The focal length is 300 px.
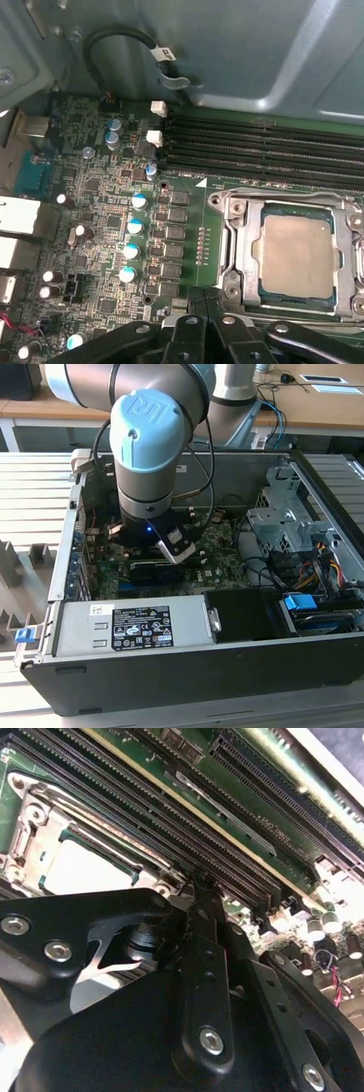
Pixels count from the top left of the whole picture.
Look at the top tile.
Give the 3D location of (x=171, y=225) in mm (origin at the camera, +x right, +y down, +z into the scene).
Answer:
(-6, 25, 174)

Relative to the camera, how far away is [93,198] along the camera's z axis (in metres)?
0.180

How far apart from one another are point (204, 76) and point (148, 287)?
0.126 m

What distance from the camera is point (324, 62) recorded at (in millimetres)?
153

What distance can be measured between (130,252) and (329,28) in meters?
0.145

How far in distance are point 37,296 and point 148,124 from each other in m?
0.114

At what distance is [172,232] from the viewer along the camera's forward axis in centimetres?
16.8

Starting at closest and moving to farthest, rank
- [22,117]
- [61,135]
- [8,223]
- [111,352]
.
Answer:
[111,352], [8,223], [22,117], [61,135]

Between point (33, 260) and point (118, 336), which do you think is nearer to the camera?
point (118, 336)

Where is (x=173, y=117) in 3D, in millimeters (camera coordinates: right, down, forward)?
(-6, -41, 194)

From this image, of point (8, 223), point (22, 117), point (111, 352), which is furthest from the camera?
point (22, 117)

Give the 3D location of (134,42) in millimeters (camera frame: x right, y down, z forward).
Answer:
(-25, -72, 156)

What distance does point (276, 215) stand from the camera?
171 millimetres

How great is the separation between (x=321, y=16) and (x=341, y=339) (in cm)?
16.0

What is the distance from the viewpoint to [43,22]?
0.131m

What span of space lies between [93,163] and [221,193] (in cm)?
8.1

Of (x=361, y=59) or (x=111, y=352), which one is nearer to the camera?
(x=111, y=352)

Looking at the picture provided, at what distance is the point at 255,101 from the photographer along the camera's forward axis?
0.644 feet

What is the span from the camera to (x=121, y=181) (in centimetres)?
18.4

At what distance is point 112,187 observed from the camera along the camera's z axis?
18.2 cm

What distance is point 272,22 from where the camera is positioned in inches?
5.47

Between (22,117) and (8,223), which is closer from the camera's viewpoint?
(8,223)

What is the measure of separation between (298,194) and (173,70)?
0.340ft
